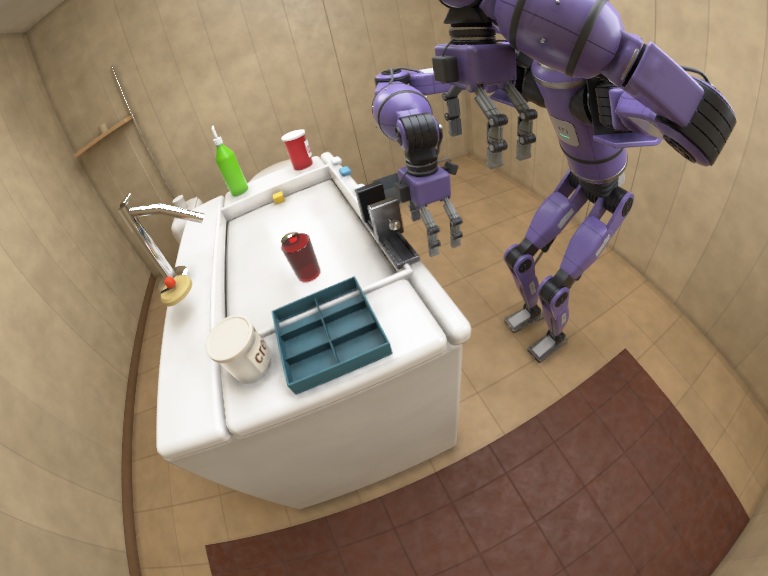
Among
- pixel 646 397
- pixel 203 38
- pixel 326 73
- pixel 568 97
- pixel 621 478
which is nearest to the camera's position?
pixel 568 97

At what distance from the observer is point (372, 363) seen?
0.53m

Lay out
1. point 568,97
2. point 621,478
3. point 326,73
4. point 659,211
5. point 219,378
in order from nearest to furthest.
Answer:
point 219,378
point 568,97
point 621,478
point 659,211
point 326,73

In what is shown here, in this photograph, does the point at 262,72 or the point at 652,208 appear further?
the point at 262,72

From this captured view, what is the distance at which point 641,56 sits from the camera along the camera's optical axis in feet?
0.65

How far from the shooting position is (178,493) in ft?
3.74

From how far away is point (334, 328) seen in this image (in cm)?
58.6

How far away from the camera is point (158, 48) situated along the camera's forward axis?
1.38 metres

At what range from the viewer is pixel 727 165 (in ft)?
2.51

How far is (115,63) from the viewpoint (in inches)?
50.30

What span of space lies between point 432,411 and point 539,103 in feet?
2.95

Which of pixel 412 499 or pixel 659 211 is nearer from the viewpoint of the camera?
pixel 412 499

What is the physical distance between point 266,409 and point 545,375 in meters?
1.25

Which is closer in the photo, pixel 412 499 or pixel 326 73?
pixel 412 499

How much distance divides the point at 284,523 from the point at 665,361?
1933mm

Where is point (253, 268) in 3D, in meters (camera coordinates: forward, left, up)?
(0.847, 0.363, 0.054)

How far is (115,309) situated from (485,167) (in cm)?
322.9

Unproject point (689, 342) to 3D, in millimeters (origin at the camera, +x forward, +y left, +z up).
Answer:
(1176, -1663, -297)

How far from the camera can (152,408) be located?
1509 millimetres

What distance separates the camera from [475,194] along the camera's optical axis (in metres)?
2.40

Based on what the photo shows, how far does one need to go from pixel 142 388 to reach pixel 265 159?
1.90 metres

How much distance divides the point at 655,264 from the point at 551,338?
892 mm

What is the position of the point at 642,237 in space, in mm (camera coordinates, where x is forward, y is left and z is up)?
(1460, -1526, 298)
